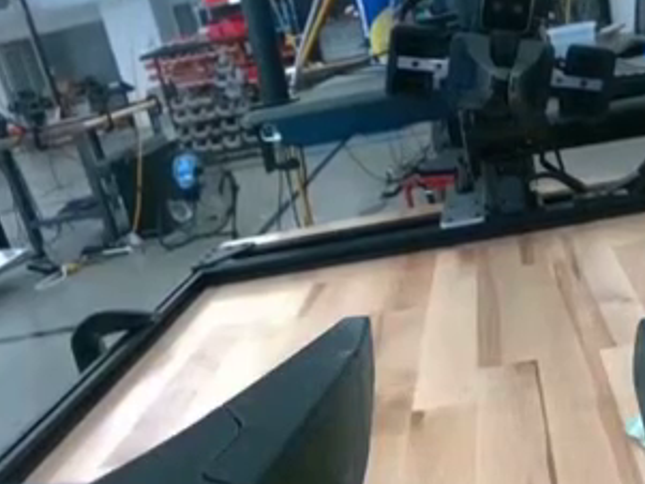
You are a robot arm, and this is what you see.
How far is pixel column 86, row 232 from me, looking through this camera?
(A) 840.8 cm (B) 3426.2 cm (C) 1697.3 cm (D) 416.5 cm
(D) 416.5 cm
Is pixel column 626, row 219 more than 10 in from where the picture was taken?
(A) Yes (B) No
(A) Yes
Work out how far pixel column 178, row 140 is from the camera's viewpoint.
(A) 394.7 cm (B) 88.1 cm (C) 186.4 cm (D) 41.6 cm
(A) 394.7 cm
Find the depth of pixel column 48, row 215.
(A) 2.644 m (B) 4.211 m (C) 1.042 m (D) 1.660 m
(B) 4.211 m
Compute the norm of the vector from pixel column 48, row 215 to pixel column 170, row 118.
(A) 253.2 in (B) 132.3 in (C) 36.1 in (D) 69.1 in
(C) 36.1 in
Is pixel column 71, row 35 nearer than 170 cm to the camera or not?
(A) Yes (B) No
(B) No
